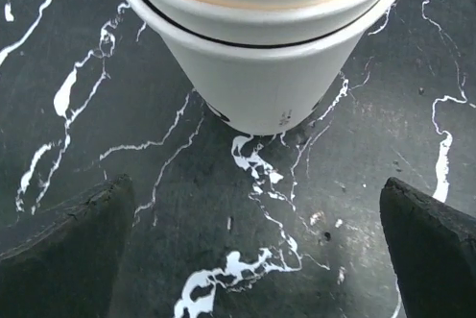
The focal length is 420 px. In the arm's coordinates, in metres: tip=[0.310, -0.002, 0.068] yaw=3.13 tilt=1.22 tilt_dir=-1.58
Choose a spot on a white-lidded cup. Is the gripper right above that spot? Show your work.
White-lidded cup: pixel (263, 85)
Where the gripper would land: (258, 212)
Gap right in the image ≈ 0.003 m
Gap up in the image ≈ 0.025 m
Image right, in the arm's axes = (cos(yaw), sin(yaw)) = (cos(3.13), sin(3.13)) = (-1.000, 0.012)
Image up, in the arm's axes = (-sin(yaw), cos(yaw)) = (-0.012, -1.000)
Move = gap right × image right + gap up × image up = 0.003 × (-1.000, 0.012) + 0.025 × (-0.012, -1.000) = (-0.003, -0.025) m
Target = tip + move = (0.310, -0.002) + (-0.003, -0.025) = (0.307, -0.027) m
Distance to move = √((-0.003)² + (-0.025)²) = 0.025 m
Lined up (within 0.02 m)? 0.025 ≥ 0.02, so no
